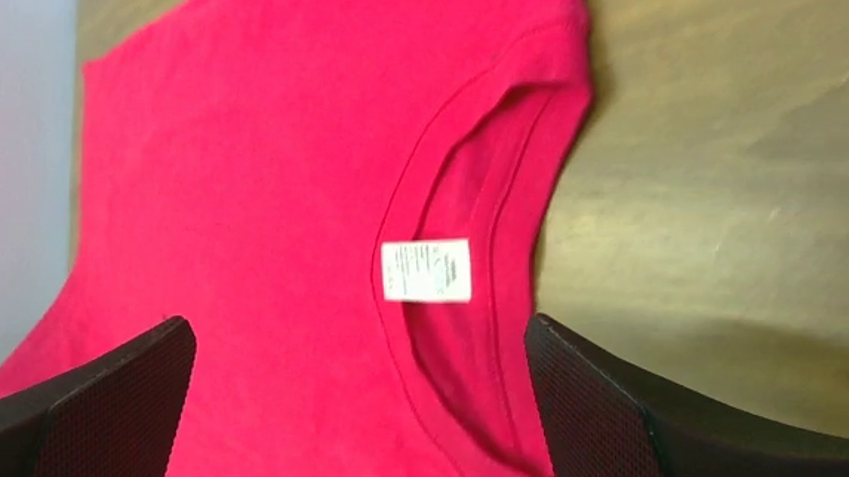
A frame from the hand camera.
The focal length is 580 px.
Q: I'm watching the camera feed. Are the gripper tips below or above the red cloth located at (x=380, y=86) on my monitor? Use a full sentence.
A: In the picture, the gripper tips are below the red cloth located at (x=380, y=86).
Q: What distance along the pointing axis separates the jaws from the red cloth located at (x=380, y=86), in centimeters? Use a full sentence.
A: The approach-axis offset between the TCP and the red cloth located at (x=380, y=86) is 15.8 centimeters.
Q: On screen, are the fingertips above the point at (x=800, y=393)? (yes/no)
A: Yes.
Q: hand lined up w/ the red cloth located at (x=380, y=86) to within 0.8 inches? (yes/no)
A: no
